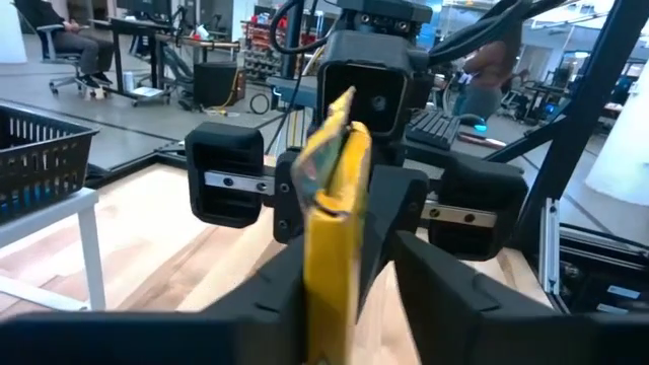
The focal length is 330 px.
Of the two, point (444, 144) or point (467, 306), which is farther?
point (444, 144)

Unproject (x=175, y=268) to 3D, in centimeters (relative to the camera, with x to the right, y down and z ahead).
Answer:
(-18.8, 10.2, 40.5)

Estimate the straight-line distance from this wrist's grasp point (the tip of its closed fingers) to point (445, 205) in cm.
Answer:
9.6

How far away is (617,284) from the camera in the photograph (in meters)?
0.556

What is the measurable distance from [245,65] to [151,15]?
52.38 inches

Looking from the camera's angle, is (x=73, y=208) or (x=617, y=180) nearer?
(x=73, y=208)

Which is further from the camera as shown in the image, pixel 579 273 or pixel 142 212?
pixel 579 273

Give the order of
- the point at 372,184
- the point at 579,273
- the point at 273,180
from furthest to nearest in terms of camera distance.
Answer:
the point at 579,273
the point at 273,180
the point at 372,184

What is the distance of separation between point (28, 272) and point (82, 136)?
0.222 meters

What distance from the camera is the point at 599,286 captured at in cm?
56.4

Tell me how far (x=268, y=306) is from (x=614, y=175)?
474.7cm

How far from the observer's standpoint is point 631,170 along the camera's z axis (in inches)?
136.44

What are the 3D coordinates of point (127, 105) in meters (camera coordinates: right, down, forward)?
(-2.472, -0.989, 4.023)

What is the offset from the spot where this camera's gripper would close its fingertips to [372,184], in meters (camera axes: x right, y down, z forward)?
(0.012, -0.020, 0.055)

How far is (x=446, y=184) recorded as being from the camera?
18.7 cm

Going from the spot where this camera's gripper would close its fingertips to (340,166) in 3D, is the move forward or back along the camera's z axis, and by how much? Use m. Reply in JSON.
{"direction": "back", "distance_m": 0.027}

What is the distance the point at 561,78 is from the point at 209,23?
4538mm

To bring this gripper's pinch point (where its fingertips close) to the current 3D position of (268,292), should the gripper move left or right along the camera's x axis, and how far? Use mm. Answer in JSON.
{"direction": "left", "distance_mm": 22}

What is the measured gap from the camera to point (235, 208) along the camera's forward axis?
0.207m

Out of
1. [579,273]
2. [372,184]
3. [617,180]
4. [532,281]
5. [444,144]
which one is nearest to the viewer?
[372,184]

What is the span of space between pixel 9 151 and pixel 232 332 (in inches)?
10.37

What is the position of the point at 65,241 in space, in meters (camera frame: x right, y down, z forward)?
(-0.337, 0.072, 0.418)

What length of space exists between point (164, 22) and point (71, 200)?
468.3 cm

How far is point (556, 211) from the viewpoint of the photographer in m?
0.532

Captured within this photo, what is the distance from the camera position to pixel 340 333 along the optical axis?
7.7 centimetres

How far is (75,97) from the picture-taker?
395.3 cm

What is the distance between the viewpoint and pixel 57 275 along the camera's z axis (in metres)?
0.365
